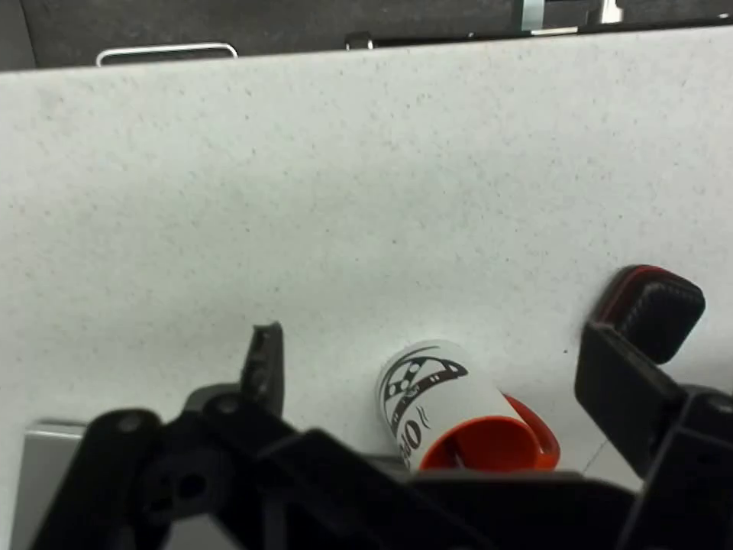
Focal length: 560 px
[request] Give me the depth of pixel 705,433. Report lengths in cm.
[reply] 10.4
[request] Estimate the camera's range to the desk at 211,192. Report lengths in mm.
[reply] 353
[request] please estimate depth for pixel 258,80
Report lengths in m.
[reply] 0.338
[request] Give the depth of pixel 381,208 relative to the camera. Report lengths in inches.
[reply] 15.2
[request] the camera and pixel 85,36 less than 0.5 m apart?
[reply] no
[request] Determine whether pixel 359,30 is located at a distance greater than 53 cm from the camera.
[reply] yes
